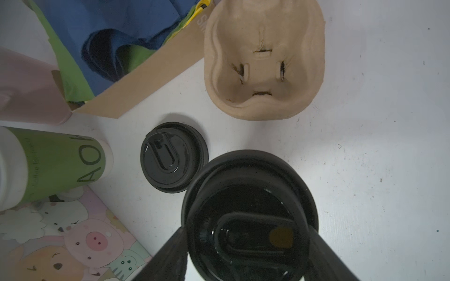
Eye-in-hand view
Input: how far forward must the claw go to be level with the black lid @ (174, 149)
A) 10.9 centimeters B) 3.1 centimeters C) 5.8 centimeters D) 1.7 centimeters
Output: A) 10.9 centimeters
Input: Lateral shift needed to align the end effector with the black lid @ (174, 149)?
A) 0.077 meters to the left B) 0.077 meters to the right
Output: A) 0.077 meters to the left
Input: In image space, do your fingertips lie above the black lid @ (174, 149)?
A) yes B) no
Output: B) no
